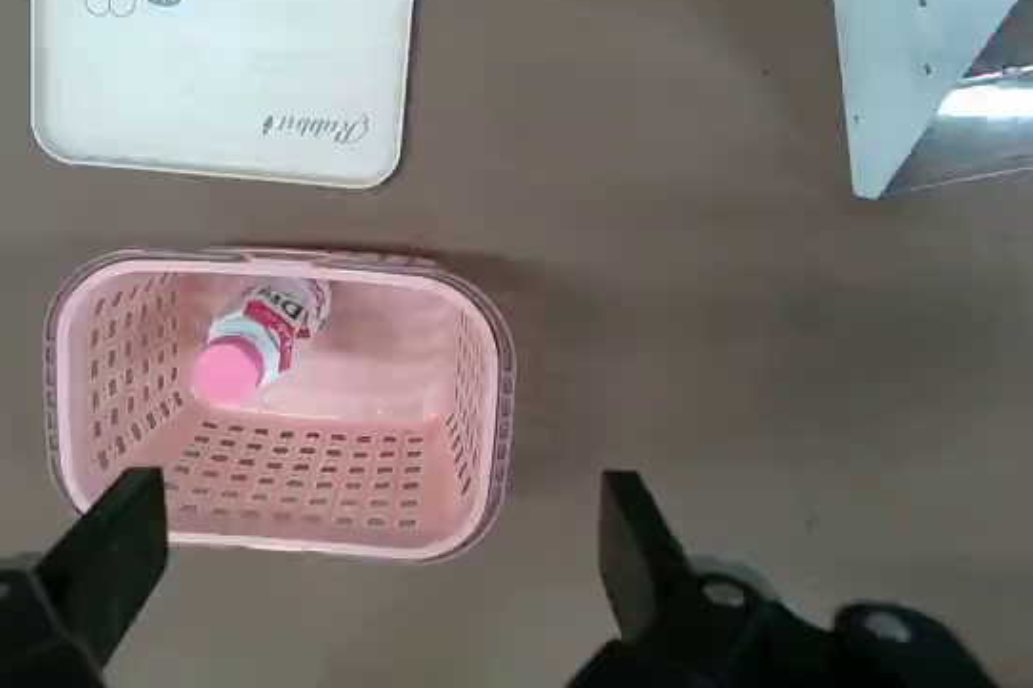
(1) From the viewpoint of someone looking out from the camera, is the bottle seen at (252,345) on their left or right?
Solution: left
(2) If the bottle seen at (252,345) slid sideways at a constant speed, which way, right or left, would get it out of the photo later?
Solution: right
